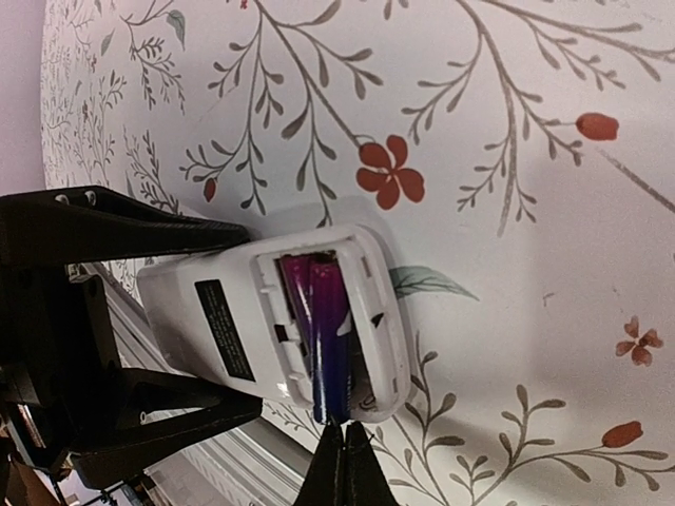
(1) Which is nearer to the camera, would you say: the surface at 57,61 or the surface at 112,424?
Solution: the surface at 112,424
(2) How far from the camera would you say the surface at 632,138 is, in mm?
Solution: 49 millimeters
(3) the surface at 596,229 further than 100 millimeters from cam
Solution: no
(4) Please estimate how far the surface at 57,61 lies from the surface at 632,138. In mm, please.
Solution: 496 millimeters
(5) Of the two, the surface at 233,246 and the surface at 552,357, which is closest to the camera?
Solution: the surface at 552,357
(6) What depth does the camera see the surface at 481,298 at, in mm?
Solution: 77 millimeters
